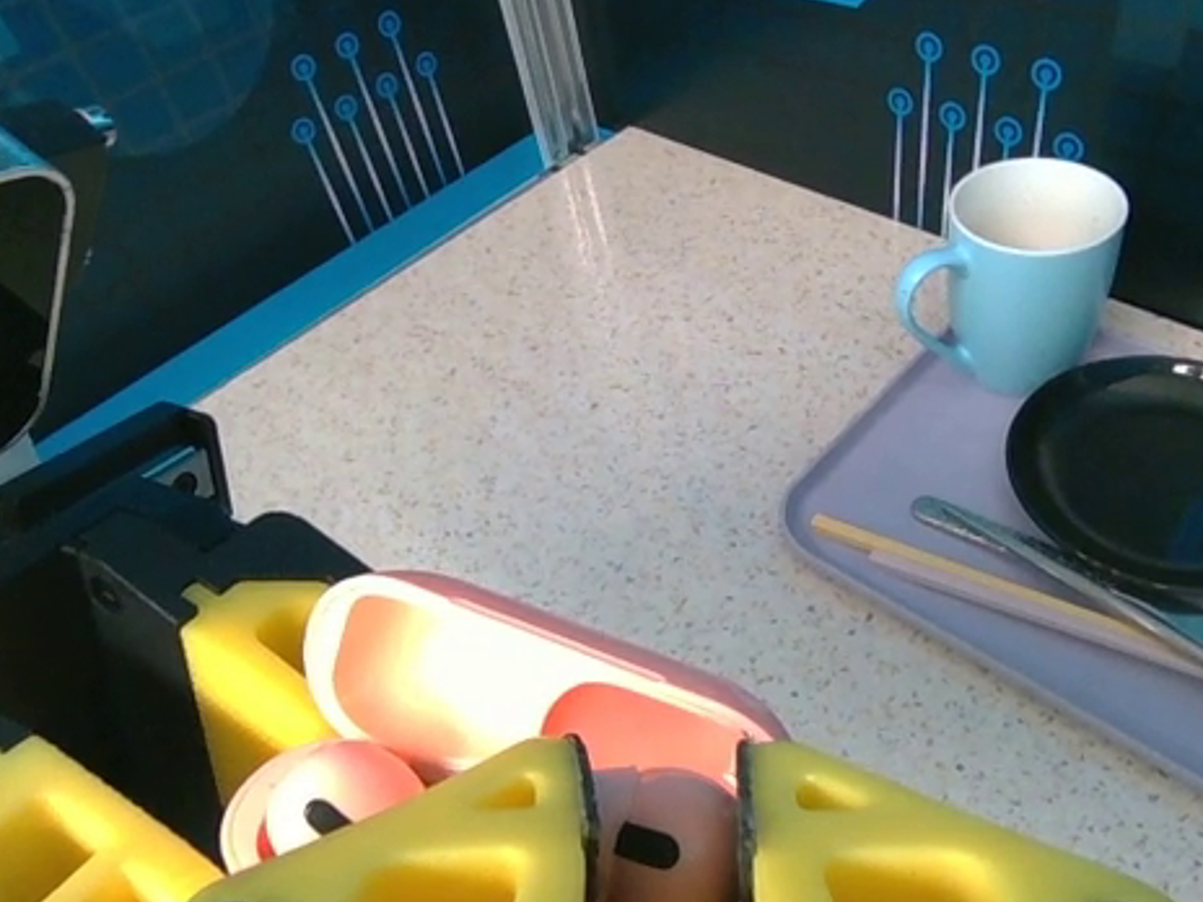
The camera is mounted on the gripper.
Question: right or left: where does the tray at pixel <937, 431> have to go to get to the black plate at pixel <1173, 470>?
Answer: Right

Question: Quick check: is the blue mug more than 14 cm wide? (Y/N)
Answer: N

Question: To drag the tray at pixel <937, 431> across to the blue mug, does it go up or down in the image?
Answer: Up

Question: Up or down in the image: which way must the black plate at pixel <1173, 470> move to reach the blue mug?
Answer: Up

